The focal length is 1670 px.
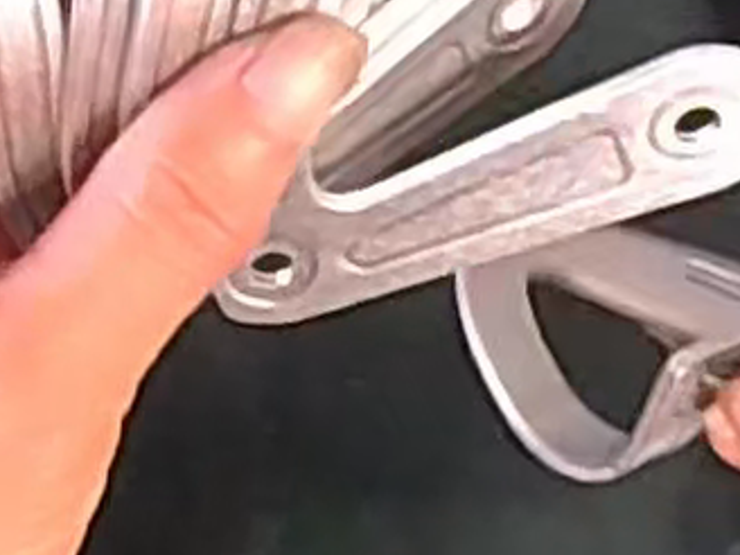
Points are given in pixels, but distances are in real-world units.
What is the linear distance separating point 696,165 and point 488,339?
3.02 inches

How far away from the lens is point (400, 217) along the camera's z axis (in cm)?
21.6

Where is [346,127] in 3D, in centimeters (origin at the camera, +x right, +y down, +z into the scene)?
(-0.3, -2.0, 22.1)

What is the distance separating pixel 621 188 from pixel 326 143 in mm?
39

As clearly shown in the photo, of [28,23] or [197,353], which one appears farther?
[197,353]

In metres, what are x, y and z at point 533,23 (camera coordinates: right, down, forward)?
(0.022, -0.035, 0.229)

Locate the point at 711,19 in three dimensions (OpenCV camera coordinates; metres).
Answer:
(0.143, -0.109, 0.710)

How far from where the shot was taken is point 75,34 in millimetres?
187

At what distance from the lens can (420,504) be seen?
2.448 feet

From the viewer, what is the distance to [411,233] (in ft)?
0.72

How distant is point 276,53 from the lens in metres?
0.19

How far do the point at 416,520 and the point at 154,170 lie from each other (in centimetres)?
57.2

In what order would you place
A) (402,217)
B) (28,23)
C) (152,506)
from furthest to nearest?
(152,506)
(402,217)
(28,23)

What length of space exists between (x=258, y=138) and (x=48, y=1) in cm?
2.9

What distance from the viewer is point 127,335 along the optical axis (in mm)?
188

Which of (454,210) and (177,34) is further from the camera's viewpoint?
(454,210)

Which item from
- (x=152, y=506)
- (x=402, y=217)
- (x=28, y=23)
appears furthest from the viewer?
(x=152, y=506)

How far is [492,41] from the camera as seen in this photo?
0.742ft

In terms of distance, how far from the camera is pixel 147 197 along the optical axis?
0.611 ft

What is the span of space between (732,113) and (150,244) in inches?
3.01

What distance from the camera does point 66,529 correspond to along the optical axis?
18.9 cm

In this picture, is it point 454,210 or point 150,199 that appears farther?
point 454,210
